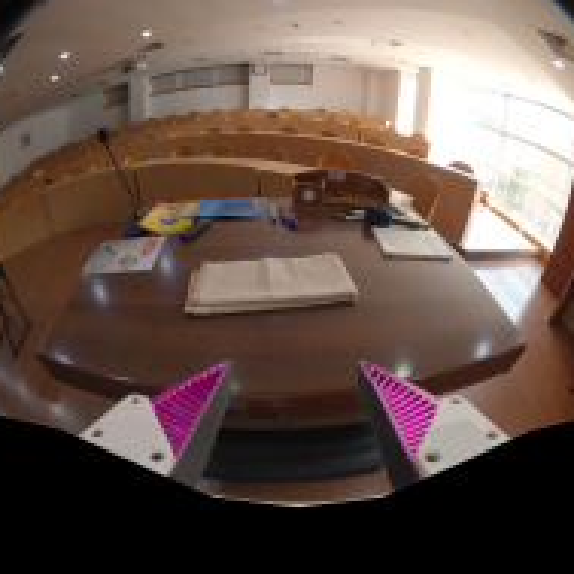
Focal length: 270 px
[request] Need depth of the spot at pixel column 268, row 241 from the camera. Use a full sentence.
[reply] From the viewpoint of this photo, the spot at pixel column 268, row 241 is 0.81 meters away.
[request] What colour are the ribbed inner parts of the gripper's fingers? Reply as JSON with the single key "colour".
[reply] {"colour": "magenta"}
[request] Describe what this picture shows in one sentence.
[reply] A two-fingered gripper faces a dark brown desk holding a folded beige cloth, papers, pens and a wooden organizer, with curved rows of wooden seating in a lecture hall behind it.
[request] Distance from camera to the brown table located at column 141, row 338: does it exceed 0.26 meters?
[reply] yes
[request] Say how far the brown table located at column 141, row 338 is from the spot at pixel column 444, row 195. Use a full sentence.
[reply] In the real scene, the brown table located at column 141, row 338 and the spot at pixel column 444, row 195 are separated by 2.99 meters, point to point.
